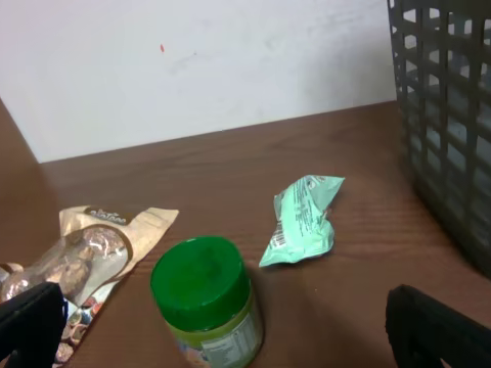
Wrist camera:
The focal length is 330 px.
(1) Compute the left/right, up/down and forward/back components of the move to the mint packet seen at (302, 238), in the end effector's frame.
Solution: Right by 2.7 inches, then down by 3.9 inches, then forward by 6.7 inches.
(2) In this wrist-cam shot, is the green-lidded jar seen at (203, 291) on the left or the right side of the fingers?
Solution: Left.
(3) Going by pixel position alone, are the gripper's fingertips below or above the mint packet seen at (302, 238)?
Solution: Below.
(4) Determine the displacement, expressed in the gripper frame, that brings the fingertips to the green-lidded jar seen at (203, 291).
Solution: Left by 0.5 inches, then down by 3.3 inches, then forward by 3.5 inches.
